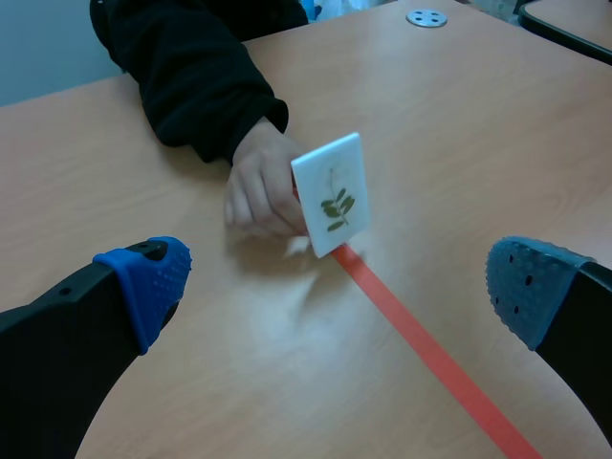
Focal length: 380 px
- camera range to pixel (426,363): 11.2 in
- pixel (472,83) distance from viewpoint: 20.2 in
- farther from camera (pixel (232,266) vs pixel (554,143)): Pixel (554,143)
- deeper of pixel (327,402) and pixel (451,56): Pixel (451,56)
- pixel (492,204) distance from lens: 15.0 in
